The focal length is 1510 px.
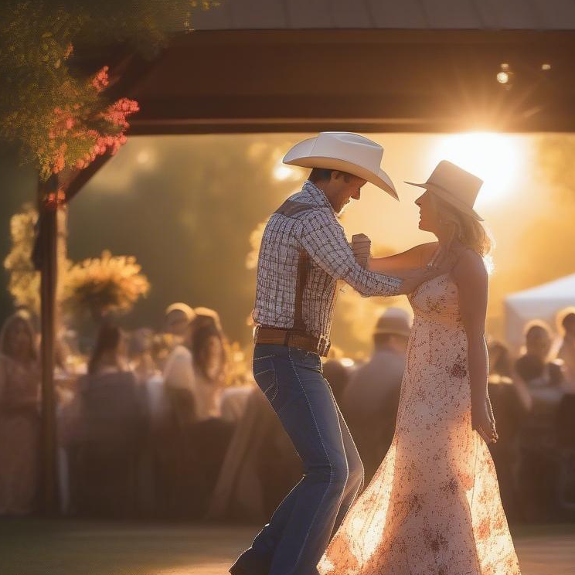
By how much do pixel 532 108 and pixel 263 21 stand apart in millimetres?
3314

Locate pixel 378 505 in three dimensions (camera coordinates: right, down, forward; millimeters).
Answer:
(370, 890, 6137)

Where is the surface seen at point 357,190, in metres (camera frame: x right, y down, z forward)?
(0.27, -0.37, 5.78)

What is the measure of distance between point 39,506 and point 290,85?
150 inches

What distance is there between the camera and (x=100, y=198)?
155 feet

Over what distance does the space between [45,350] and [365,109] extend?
3.18 meters

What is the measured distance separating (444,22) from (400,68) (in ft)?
8.32

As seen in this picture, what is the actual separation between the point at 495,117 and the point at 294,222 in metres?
6.75

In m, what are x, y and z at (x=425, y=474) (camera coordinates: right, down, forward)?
(0.55, 0.75, 6.04)

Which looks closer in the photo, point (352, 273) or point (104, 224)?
point (352, 273)

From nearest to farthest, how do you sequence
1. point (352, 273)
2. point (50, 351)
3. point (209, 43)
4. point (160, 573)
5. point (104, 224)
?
point (352, 273) < point (160, 573) < point (209, 43) < point (50, 351) < point (104, 224)

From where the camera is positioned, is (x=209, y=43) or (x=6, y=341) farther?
(x=6, y=341)

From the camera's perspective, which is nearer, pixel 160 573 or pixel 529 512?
pixel 160 573

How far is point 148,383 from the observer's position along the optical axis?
446 inches

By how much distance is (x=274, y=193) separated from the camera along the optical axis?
47.9 metres

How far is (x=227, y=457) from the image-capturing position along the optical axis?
10.7 m

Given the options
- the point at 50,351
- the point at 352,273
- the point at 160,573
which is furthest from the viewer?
the point at 50,351

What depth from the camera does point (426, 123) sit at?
39.9 feet

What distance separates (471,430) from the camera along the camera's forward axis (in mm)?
6147

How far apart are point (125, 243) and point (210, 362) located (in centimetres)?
3530

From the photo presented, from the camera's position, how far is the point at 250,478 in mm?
10751

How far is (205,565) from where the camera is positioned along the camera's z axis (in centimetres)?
811

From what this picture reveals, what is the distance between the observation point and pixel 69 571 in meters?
7.92
